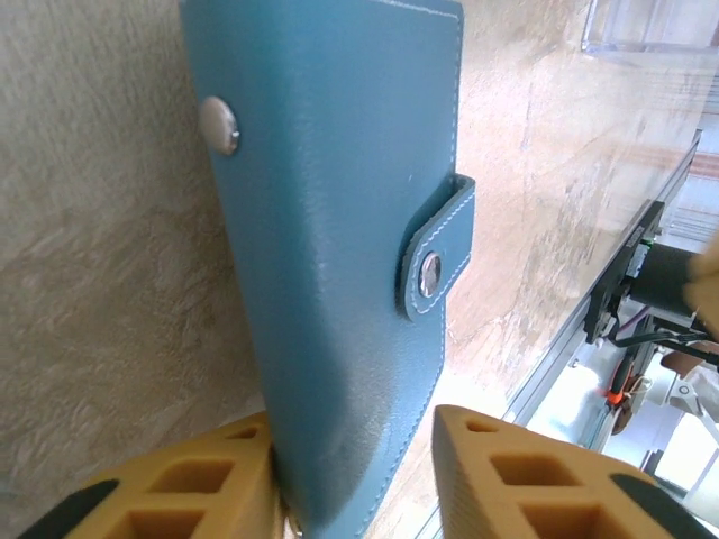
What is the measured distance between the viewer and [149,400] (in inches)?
3.24

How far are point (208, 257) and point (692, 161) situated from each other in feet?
2.531

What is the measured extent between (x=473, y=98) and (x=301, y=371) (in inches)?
4.18

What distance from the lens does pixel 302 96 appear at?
0.049m

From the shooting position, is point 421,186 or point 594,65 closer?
point 421,186

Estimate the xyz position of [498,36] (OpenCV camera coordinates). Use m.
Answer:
(0.044, -0.070, 0.133)

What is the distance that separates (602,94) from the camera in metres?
0.226

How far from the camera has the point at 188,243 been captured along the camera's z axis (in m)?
0.078

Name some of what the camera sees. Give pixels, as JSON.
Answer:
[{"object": "clear plastic case", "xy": [646, 28]}]

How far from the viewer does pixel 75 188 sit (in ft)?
0.202

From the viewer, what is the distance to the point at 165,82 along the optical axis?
0.217 ft

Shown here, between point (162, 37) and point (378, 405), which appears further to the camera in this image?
point (378, 405)

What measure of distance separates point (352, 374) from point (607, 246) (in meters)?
0.368

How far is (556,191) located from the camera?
0.221 meters

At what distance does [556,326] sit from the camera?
323 mm

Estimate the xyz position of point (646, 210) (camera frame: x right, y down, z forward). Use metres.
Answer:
(0.318, -0.061, 0.473)

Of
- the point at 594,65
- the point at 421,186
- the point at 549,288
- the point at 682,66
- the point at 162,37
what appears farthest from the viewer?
the point at 682,66

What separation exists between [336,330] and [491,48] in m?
0.109
